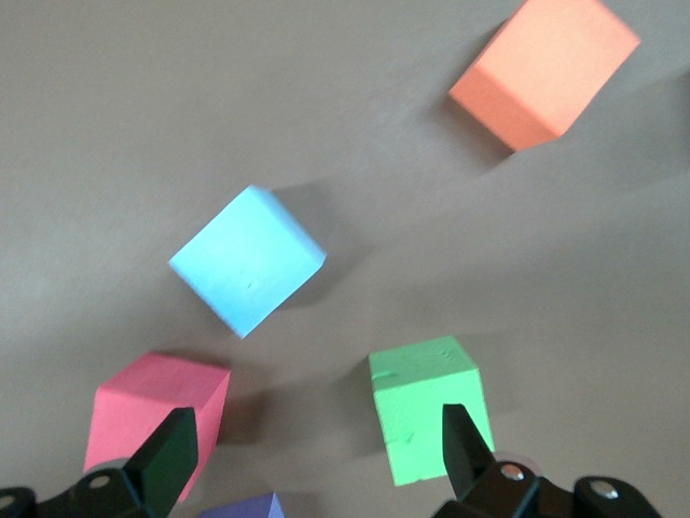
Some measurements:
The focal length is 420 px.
Between the spot at x=615, y=50 and the spot at x=409, y=116, the one more in the foreground is the spot at x=615, y=50.
The spot at x=196, y=313 has a depth from the camera of 11.4 in.
Along the camera's viewing axis, the spot at x=121, y=324 is 11.4 in out.
Along the camera's viewing axis, the spot at x=183, y=235 is 11.2 in out.
